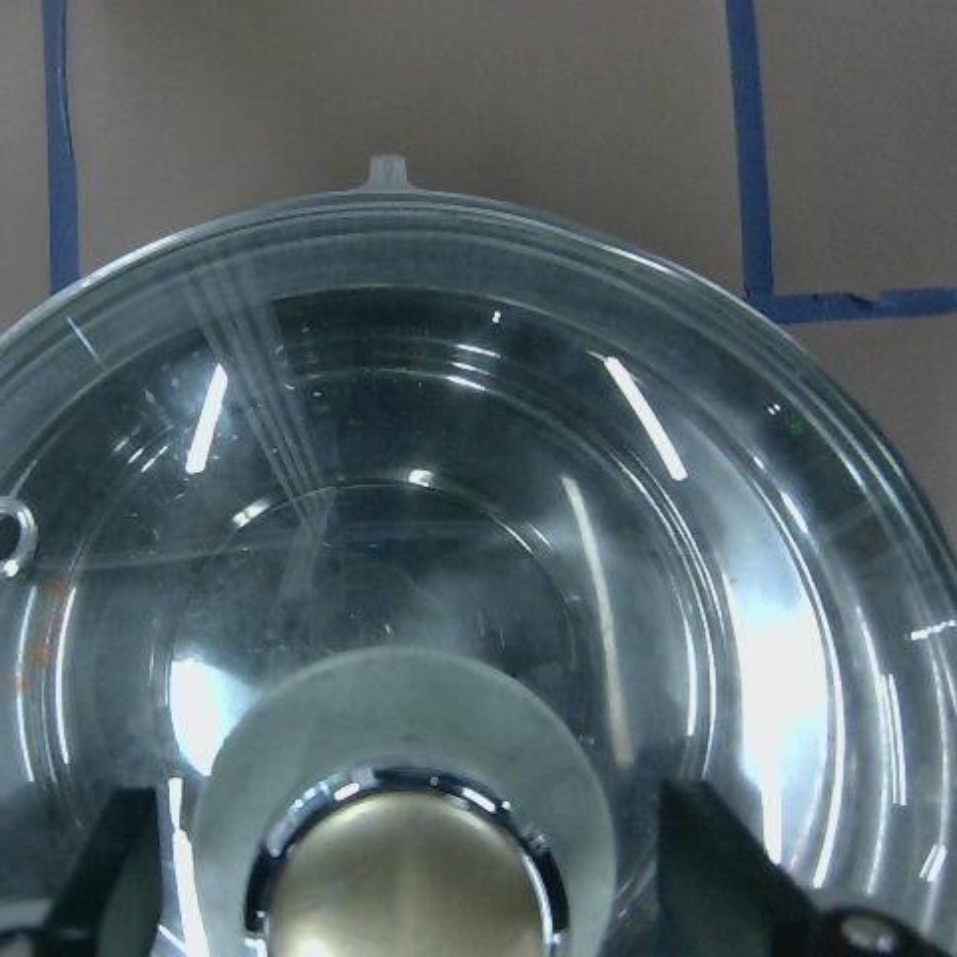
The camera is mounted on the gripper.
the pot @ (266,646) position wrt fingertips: left: 0.029 m, up: 0.012 m, forward: 0.065 m
